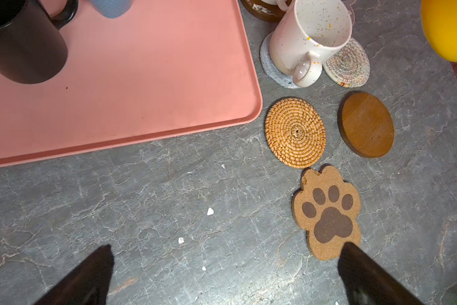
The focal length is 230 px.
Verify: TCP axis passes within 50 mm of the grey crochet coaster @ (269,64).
no
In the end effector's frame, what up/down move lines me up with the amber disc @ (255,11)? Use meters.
up 0.07 m
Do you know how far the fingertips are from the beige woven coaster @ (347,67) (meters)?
approximately 0.43 m
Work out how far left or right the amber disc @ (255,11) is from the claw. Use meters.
right 0.06 m
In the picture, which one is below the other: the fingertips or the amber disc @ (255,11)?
the fingertips
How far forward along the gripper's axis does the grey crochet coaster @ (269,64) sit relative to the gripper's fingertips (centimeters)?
approximately 32 cm
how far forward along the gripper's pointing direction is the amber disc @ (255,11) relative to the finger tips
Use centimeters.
approximately 38 cm
